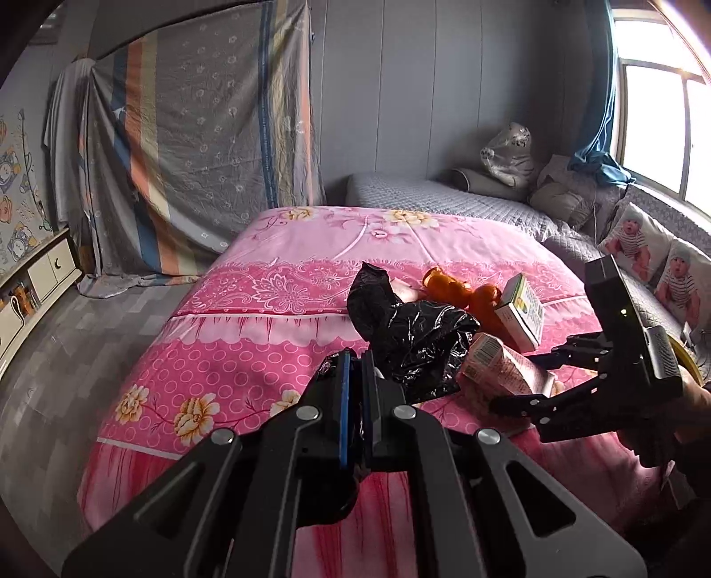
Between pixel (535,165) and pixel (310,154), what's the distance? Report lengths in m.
I'd say 1.754 m.
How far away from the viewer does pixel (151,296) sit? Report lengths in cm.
Approximately 126.8 cm.
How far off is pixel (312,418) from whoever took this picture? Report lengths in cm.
It's about 7.5 cm away.
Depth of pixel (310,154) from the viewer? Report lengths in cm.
133.8 cm, roughly.
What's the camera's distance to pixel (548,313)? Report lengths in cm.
It's about 33.4 cm away.
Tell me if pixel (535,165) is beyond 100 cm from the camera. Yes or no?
Yes
